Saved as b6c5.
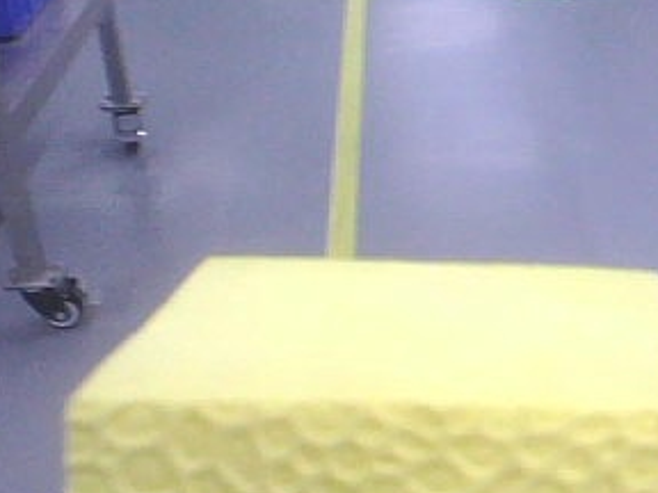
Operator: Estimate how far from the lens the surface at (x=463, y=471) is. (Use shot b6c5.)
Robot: About 0.08 metres
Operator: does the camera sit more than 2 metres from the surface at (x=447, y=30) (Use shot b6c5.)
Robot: Yes
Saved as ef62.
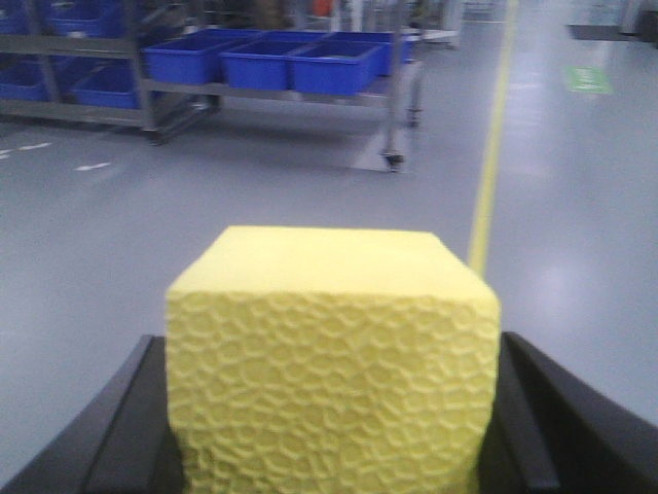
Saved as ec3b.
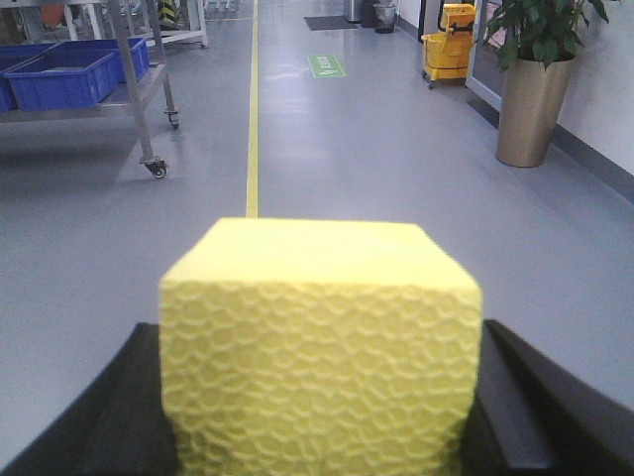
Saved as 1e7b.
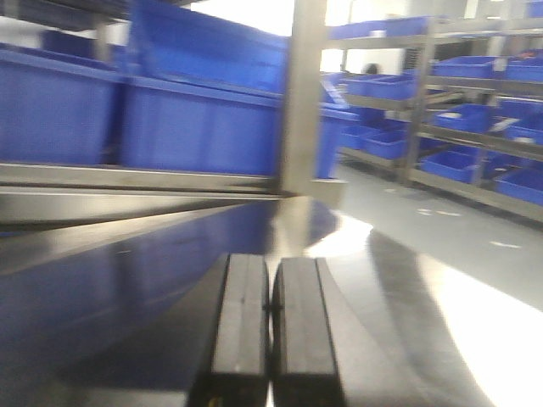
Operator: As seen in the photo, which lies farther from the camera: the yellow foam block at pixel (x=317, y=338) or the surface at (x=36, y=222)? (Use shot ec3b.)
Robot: The surface at (x=36, y=222)
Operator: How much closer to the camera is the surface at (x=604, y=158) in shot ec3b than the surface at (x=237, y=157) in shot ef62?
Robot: 0.45 metres
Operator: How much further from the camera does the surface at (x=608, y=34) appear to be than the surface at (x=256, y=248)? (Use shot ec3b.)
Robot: About 2.11 metres
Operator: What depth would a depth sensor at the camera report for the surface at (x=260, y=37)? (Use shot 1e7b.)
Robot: About 1.04 metres
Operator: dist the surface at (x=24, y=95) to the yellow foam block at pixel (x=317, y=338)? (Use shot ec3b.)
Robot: About 2.53 metres
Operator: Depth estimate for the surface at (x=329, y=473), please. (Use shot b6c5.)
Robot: About 0.08 metres
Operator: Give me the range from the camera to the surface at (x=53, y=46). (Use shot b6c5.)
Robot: About 2.13 metres
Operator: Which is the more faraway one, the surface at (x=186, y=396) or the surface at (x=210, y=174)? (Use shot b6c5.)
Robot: The surface at (x=210, y=174)
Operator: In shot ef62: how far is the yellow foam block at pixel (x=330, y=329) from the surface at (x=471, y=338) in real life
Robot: About 0.02 metres
